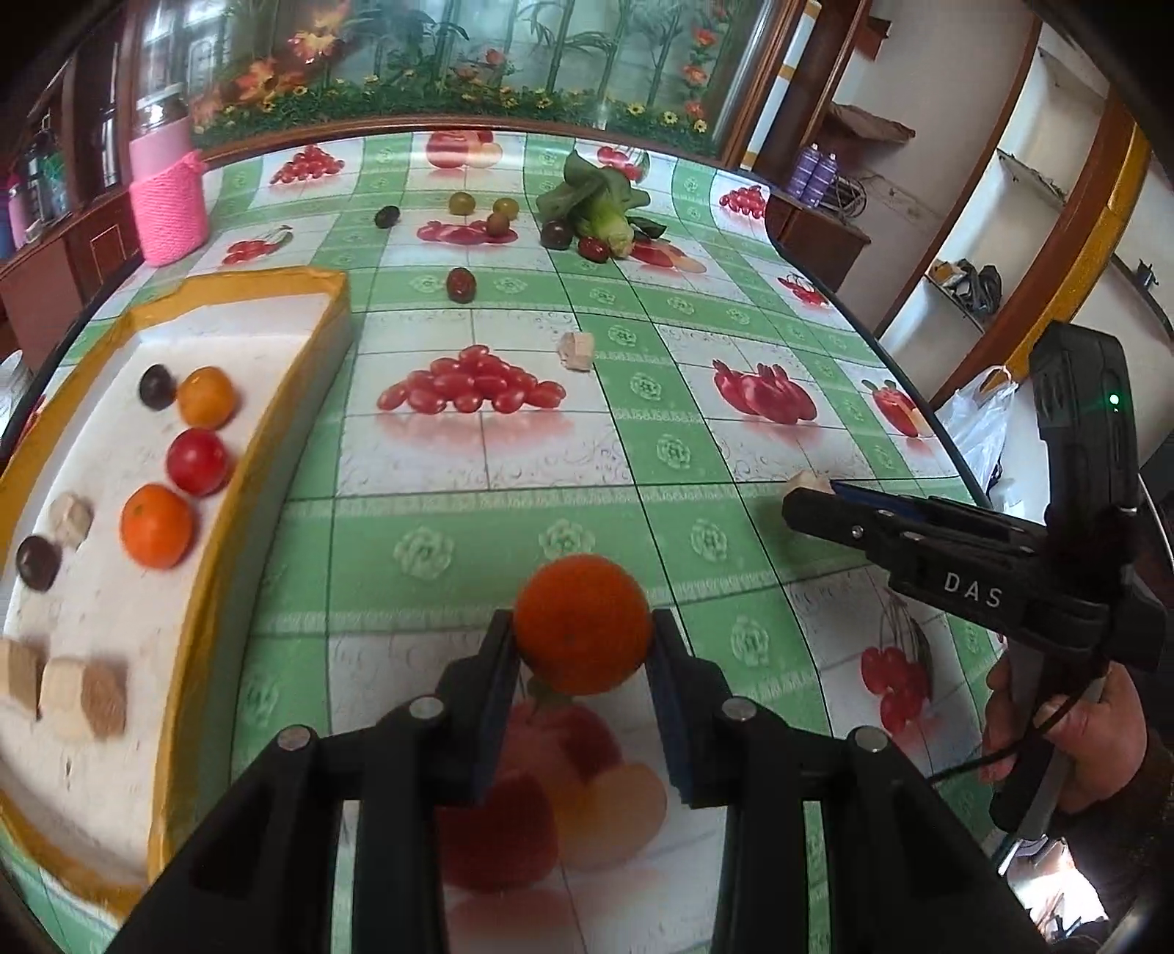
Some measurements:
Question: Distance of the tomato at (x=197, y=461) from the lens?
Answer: about 13 cm

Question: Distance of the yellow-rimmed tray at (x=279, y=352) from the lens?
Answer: about 20 cm

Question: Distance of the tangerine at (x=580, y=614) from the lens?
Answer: about 10 cm

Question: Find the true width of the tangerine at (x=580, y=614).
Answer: about 3 cm

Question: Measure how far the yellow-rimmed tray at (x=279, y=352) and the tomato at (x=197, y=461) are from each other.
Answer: about 10 cm

